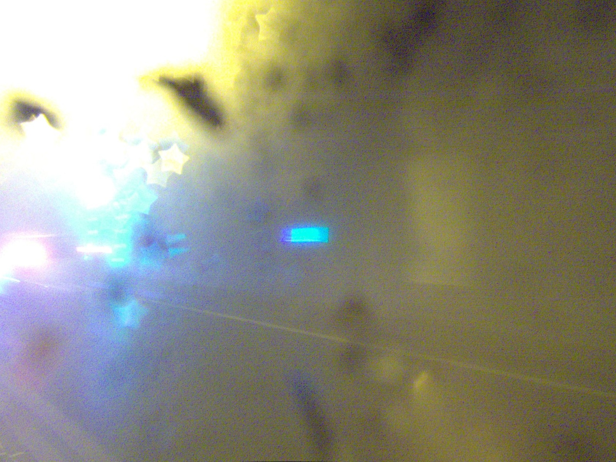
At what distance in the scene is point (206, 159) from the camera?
9900 millimetres

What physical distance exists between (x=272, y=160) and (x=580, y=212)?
560 centimetres

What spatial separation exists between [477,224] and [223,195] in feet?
19.8

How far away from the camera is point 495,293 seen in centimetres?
565

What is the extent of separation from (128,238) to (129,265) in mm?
6317

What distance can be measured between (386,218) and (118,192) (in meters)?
10.5

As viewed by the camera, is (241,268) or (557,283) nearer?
(557,283)

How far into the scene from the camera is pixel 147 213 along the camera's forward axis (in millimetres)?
12189

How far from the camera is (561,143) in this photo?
5278 millimetres

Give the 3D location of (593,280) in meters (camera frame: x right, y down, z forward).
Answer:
(3.57, 0.60, 5.00)

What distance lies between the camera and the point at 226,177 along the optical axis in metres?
9.54

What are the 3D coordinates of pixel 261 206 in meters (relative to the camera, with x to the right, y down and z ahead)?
(-1.09, -0.54, 8.81)

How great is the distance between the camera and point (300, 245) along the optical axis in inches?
315

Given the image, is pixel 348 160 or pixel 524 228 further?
pixel 348 160

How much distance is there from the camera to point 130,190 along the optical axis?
1274cm

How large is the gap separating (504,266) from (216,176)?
689 centimetres

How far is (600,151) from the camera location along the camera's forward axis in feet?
16.5

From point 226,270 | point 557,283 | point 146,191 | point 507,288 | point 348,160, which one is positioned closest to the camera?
point 557,283

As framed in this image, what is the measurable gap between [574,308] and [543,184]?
5.34ft

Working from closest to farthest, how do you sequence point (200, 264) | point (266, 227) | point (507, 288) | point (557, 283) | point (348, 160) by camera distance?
point (557, 283)
point (507, 288)
point (348, 160)
point (266, 227)
point (200, 264)

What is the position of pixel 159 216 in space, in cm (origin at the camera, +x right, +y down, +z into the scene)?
(-463, -43, 1173)

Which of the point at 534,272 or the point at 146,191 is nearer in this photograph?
the point at 534,272

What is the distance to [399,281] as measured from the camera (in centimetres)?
658
